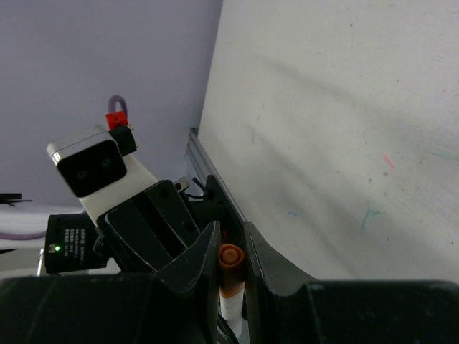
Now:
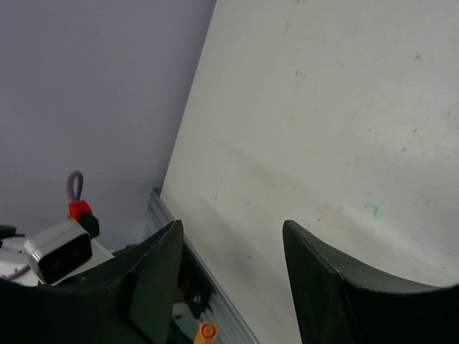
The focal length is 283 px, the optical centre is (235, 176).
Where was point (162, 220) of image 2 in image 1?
[201, 164]
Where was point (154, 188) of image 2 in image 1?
[192, 128]
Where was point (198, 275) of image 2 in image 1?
[235, 226]
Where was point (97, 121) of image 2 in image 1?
[121, 55]
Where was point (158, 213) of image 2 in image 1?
[196, 156]
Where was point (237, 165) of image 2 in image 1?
[277, 99]
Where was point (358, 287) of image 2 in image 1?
on the gripper
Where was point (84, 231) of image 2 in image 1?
moved
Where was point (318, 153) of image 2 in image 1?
[391, 77]
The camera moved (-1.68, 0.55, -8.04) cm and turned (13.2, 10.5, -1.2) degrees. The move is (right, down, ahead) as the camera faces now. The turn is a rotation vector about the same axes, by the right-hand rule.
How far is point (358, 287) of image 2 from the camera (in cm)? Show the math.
Match in image 1: it moves with the camera, so can't triangulate
Depth ≈ 6.3 cm
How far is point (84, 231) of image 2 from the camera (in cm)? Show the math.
Match in image 1: it moved, so can't triangulate
Depth ≈ 23.1 cm
